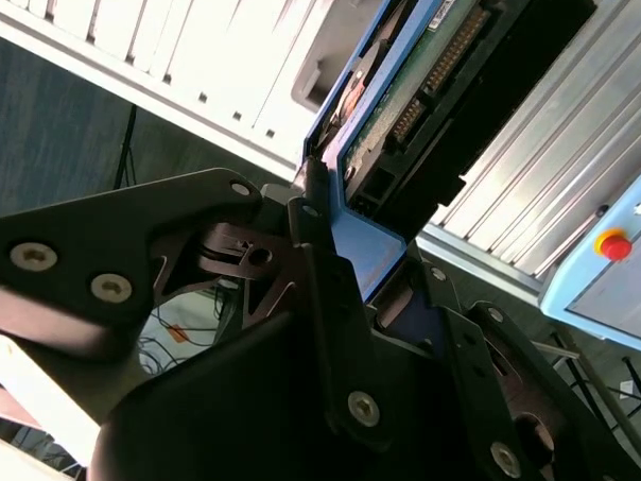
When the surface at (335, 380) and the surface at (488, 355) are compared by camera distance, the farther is the surface at (488, 355).
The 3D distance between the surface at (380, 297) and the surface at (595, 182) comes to 478 mm.
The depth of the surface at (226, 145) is 467 mm.
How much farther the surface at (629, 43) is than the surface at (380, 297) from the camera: 275 mm.
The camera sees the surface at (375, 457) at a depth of 66 mm.
